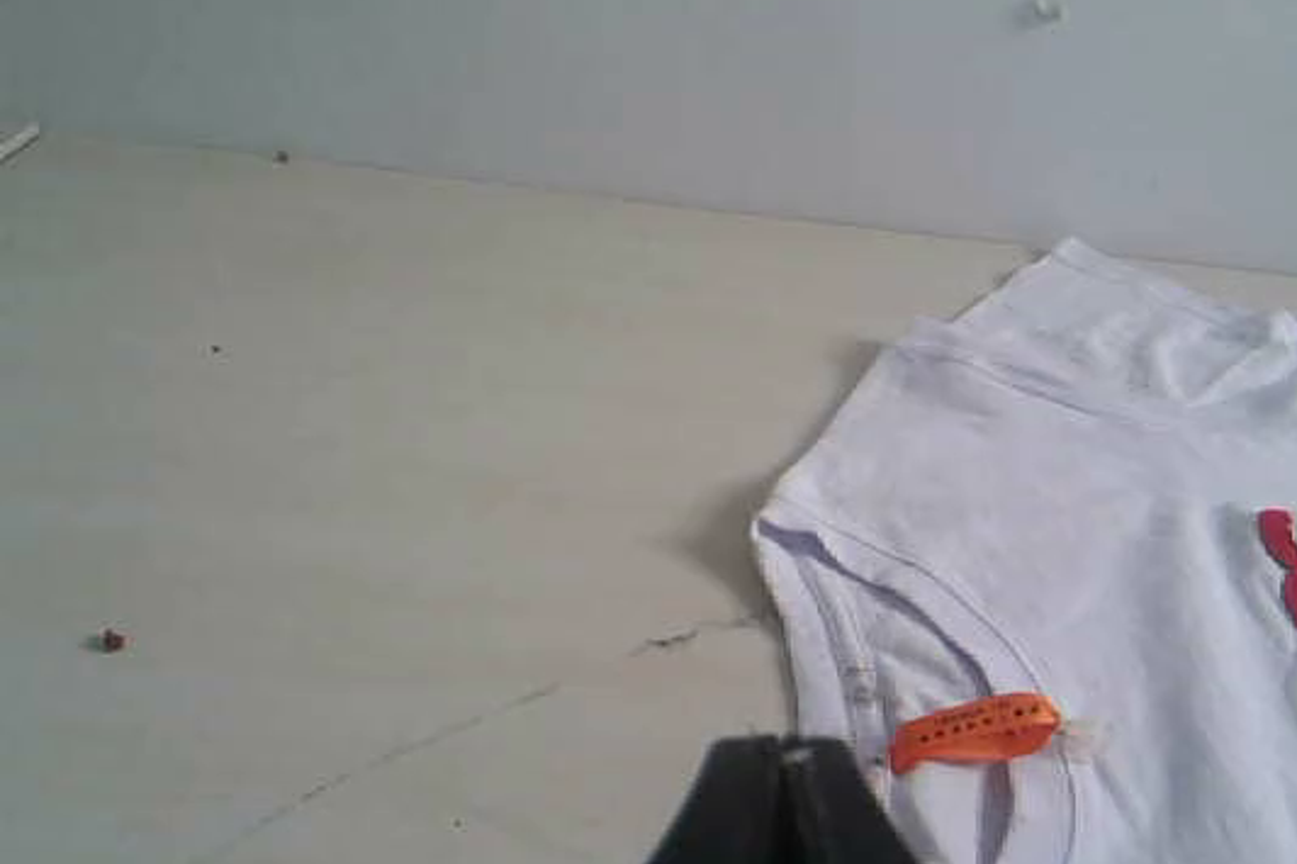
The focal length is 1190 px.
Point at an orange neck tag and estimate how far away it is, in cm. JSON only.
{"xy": [998, 728], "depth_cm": 34.1}
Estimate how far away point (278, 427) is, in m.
0.448
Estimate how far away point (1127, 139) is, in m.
0.640
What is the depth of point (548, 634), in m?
0.376
